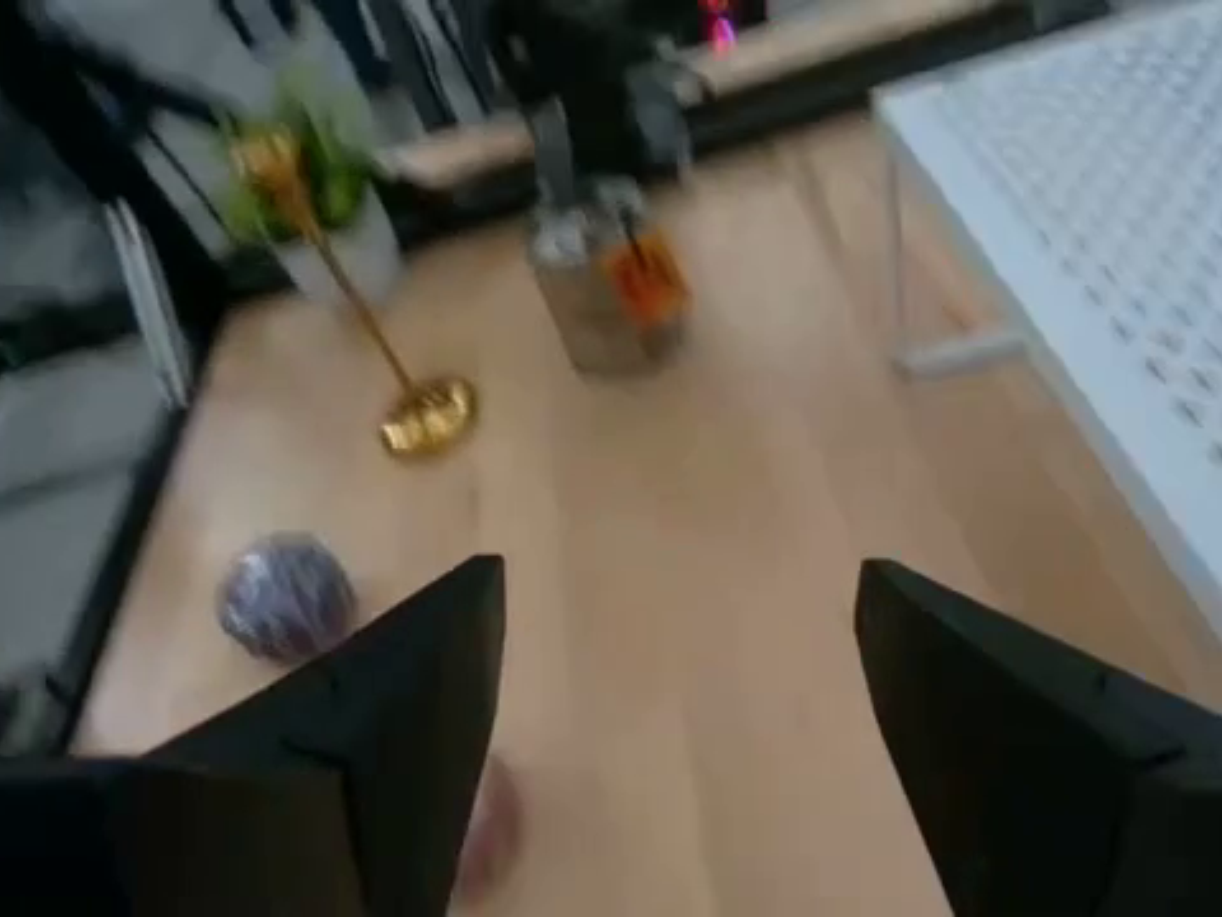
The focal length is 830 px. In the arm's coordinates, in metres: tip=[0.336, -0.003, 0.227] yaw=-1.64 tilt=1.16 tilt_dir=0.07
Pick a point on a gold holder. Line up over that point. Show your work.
Gold holder: at (431, 416)
Going straight down, the gripper lands: below the image
Error right in the image ≈ -0.197 m
Error up in the image ≈ 0.316 m
Image right, in the arm's axes = (cos(yaw), sin(yaw)) = (cos(-1.64), sin(-1.64)) = (-0.069, -0.998)
Image up, in the arm's axes = (-sin(yaw), cos(yaw)) = (0.998, -0.069)
Move = error right · image right + error up · image up = -0.197 · (-0.069, -0.998) + 0.316 · (0.998, -0.069) = (0.329, 0.175) m
Target = tip + move = (0.336, -0.003) + (0.329, 0.175) = (0.665, 0.172) m
Length of the move = √(0.329² + 0.175²) = 0.373 m
Lined up before moving (within 0.02 m)? 0.373 ≥ 0.02, so no
